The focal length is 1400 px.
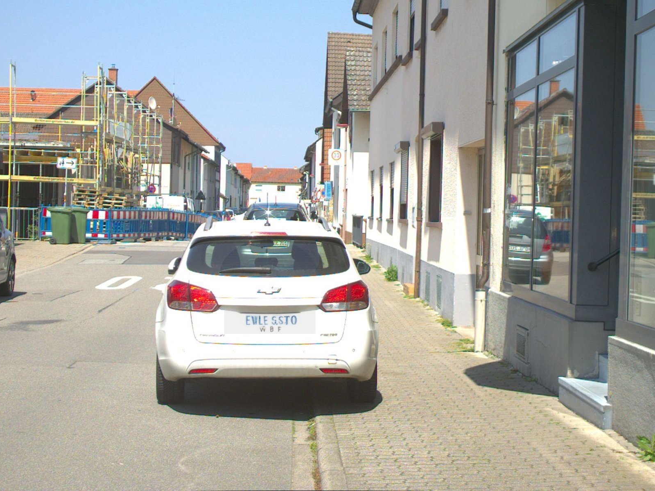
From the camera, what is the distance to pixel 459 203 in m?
20.1

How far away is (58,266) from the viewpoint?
107 ft

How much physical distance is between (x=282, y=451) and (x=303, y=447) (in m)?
0.38

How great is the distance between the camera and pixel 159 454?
9137 millimetres

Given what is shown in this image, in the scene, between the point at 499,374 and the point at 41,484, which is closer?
the point at 41,484

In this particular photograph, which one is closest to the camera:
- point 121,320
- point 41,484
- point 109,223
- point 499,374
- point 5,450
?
point 41,484

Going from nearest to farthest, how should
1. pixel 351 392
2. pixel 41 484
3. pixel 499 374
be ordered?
pixel 41 484
pixel 351 392
pixel 499 374

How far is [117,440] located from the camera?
955 cm

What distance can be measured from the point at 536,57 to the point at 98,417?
21.9ft

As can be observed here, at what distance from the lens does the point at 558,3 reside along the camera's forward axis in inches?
489

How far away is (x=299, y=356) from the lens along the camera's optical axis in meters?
10.4

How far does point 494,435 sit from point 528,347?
370 cm

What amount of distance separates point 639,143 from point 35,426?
4634 millimetres

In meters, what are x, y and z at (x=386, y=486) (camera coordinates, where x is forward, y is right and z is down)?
(8.05, 0.34, 1.37)

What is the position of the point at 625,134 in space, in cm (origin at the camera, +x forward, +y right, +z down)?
(1097, 232, -86)

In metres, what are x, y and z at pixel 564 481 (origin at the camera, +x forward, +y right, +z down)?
(8.14, 1.37, 1.35)

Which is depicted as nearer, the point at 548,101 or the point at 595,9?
the point at 595,9

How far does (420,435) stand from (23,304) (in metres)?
12.4

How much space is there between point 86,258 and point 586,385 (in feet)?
85.9

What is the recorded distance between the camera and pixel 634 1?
35.8ft

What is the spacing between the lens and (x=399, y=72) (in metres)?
32.1

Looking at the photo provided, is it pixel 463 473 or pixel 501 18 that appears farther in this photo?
pixel 501 18

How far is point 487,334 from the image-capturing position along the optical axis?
51.0 feet
